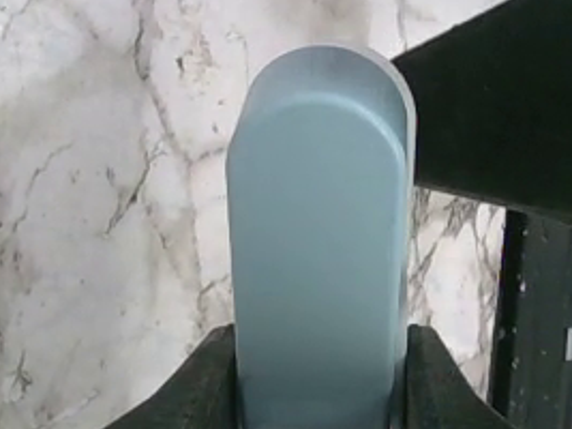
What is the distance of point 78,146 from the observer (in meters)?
0.246

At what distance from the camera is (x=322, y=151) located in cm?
9.8

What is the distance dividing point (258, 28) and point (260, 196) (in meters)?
0.201

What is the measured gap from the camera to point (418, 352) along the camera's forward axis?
0.125 meters

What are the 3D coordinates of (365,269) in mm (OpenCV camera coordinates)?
(10, 7, 106)

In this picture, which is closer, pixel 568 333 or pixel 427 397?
pixel 427 397

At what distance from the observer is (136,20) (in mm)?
262

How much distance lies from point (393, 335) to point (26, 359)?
0.149 m

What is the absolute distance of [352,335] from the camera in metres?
0.112

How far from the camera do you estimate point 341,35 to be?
0.320 meters

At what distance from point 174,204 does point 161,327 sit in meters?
0.038

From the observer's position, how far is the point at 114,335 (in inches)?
9.86

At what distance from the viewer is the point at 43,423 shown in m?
0.235

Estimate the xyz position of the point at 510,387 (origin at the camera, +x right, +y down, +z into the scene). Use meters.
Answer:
(0.106, 0.081, 0.384)

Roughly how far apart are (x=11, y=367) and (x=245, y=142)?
157 mm

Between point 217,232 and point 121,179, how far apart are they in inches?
1.50

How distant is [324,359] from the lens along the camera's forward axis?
11.4cm

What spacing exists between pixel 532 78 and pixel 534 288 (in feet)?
0.879

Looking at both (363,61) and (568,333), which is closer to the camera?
(363,61)

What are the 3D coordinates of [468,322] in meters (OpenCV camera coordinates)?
(0.080, 0.048, 0.362)
